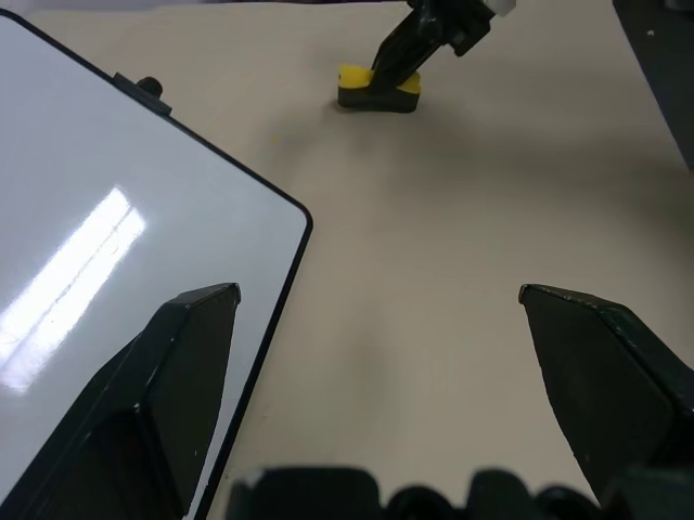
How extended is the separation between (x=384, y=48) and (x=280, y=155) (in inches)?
4.45

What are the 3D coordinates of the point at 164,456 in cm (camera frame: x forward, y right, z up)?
(6.3, -2.7, -2.9)

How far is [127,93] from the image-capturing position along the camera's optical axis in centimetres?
21.8

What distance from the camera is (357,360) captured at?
8.77 inches

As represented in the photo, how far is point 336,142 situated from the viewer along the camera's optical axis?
34.3 cm

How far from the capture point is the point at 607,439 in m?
0.069

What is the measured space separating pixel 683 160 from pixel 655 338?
330mm

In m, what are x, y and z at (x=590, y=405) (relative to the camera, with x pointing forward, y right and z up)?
(0.074, 0.043, -0.025)

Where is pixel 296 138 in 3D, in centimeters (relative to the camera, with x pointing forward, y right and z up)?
(34.9, -4.1, 10.1)

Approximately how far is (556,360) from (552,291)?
1.4cm

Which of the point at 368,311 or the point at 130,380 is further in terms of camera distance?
the point at 368,311

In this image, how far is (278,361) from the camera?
0.220m

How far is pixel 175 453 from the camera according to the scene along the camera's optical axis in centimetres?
6.5

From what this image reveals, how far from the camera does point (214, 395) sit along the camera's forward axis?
0.276 feet

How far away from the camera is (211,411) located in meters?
0.084

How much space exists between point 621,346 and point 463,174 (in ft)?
0.849

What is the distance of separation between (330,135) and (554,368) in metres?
0.295

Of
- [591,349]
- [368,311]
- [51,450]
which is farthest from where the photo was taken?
[368,311]

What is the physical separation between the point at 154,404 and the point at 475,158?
0.304 m

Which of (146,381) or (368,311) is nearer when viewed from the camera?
(146,381)

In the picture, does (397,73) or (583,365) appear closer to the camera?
(583,365)

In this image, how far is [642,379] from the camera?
64 mm

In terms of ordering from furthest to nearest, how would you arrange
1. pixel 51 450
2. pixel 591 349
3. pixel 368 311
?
pixel 368 311
pixel 591 349
pixel 51 450
